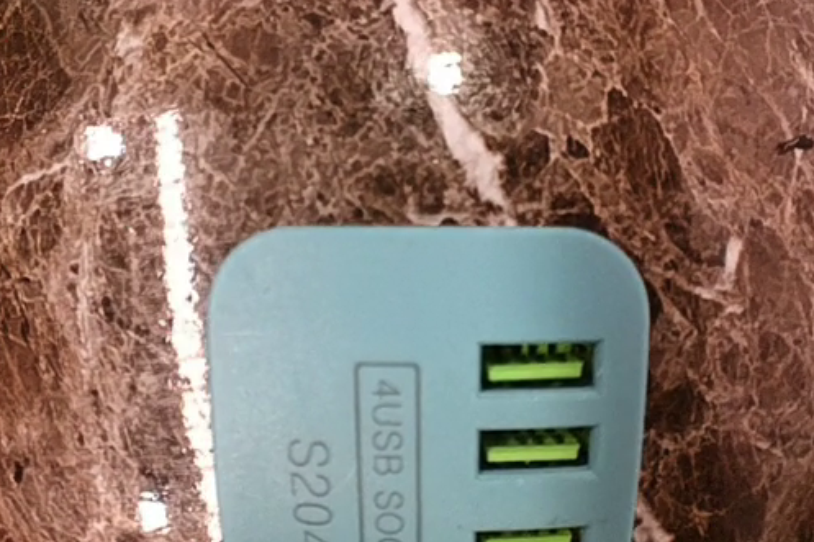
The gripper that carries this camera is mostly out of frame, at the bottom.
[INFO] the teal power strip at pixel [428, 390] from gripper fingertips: 4.8 centimeters.
